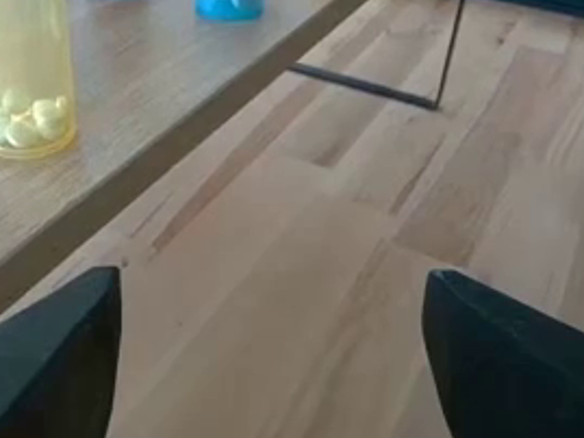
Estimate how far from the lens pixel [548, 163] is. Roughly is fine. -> 44 cm
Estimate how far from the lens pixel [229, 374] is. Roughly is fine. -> 29 cm
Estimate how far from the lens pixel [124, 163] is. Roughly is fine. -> 15 cm
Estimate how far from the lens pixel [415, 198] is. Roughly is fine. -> 40 cm
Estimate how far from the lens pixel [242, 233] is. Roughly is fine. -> 37 cm
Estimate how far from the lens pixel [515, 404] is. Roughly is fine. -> 8 cm
